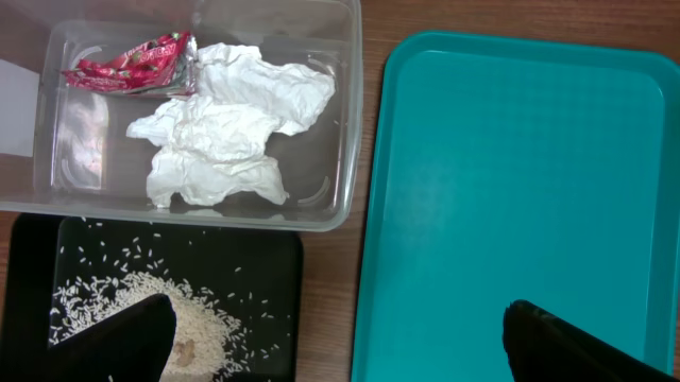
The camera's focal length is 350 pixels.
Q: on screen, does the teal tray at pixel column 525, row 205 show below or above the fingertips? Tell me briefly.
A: The teal tray at pixel column 525, row 205 appears above the fingertips in the image.
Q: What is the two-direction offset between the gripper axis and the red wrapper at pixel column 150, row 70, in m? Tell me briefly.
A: Go 0.177 metres left and 0.034 metres up.
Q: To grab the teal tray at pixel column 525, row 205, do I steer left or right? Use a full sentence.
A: To bring the tool in line with the teal tray at pixel column 525, row 205, nudge it right.
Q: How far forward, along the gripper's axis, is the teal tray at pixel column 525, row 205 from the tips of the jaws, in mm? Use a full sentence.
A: Measured along the approach axis, the fingertips are short of the teal tray at pixel column 525, row 205 by 237 millimetres.
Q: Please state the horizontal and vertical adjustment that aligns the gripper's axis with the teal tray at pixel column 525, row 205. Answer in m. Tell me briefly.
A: Move the gripper 0.187 metres right and 0.093 metres down.
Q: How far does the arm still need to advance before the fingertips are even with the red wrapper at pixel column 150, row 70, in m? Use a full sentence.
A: To be level with the red wrapper at pixel column 150, row 70, the gripper must still advance 0.264 metres.
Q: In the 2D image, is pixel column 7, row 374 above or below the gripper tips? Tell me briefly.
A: In the 2D image, pixel column 7, row 374 is below the gripper tips.
